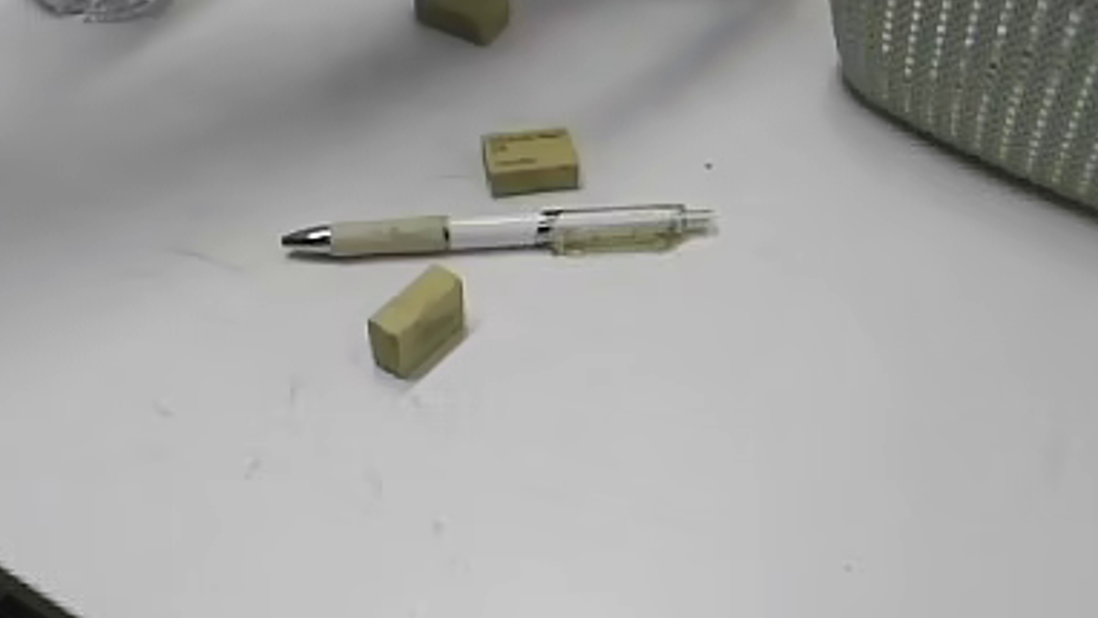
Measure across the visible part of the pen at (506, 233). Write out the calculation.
True size ≈ 14.6 cm
Edges: (283, 243), (713, 224)
Apparent size = √((713 - 283)² + (243 - 224)²) = 430 px
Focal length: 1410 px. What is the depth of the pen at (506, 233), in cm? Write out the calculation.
Distance from the camera = focal length · true size / apparent size = 1410 · 14.6 / 430 = 47.9 cm
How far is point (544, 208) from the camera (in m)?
0.496
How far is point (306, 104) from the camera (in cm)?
52.1
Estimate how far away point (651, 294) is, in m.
0.475
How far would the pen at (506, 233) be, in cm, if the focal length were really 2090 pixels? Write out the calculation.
Distance from the camera = focal length · true size / apparent size = 2090 · 14.6 / 430 = 71.0 cm
